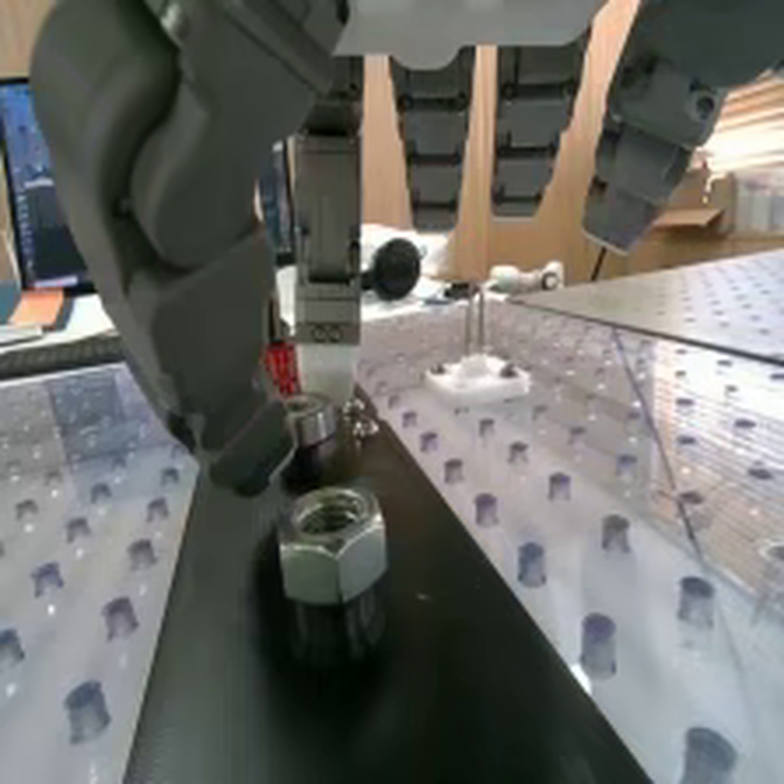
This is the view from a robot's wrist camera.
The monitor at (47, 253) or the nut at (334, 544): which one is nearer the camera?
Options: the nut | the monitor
the nut

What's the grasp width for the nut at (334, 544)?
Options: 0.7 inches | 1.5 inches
0.7 inches

